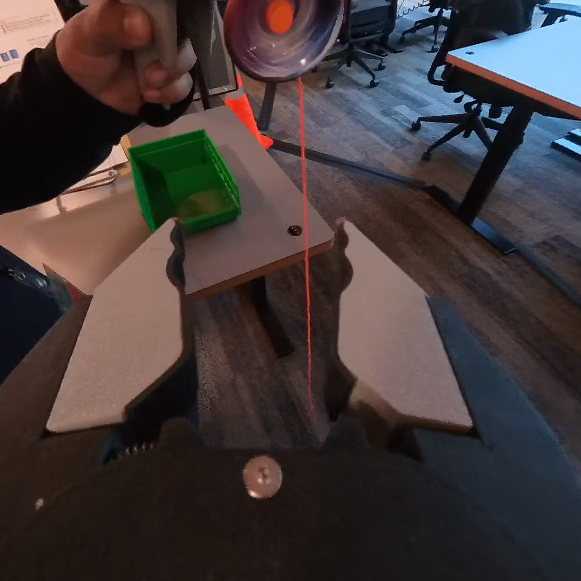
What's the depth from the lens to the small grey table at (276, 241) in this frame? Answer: Around 73.3 centimeters
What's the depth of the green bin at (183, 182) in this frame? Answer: Around 84.8 centimeters
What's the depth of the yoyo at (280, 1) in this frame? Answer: Around 13.4 centimeters
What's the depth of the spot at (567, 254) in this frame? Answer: Around 170.3 centimeters
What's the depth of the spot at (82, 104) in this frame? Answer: Around 24.2 centimeters
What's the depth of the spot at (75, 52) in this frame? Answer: Around 20.3 centimeters
